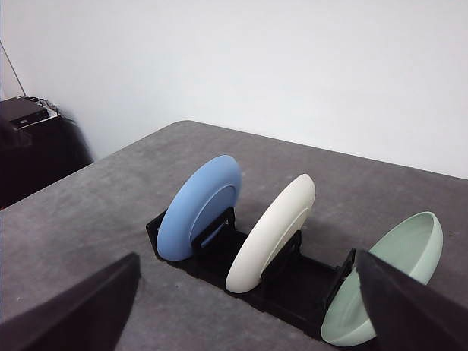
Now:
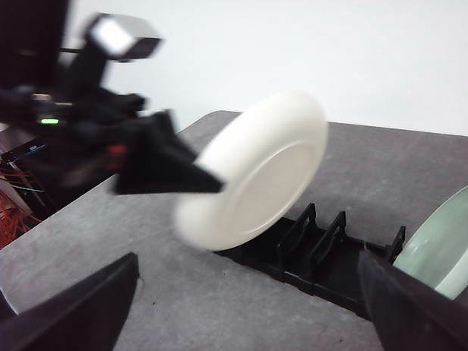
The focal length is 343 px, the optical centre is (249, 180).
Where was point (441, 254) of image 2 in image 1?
hidden
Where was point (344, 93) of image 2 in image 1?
[309, 117]
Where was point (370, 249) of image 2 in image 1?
[322, 268]
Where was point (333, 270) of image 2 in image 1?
[285, 288]
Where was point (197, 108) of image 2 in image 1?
[165, 115]
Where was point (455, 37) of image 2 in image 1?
[413, 77]
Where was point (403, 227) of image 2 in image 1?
[353, 250]
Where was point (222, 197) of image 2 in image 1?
moved
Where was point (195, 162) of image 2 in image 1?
moved
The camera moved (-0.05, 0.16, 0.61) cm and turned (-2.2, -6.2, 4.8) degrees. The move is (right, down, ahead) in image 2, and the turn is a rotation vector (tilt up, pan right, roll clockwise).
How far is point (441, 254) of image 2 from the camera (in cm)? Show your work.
Match in image 1: hidden, so can't triangulate
Depth ≈ 43.7 cm
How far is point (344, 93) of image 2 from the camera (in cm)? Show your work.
Match in image 1: (309, 117)
Lens distortion: small
Corrected for the turn = (309, 117) rotated by (2.2, 6.2, -4.8) degrees = (342, 95)
Disparity in x = 342 - 344 = -2 px, too small to triangulate
Depth ≈ 84.0 cm
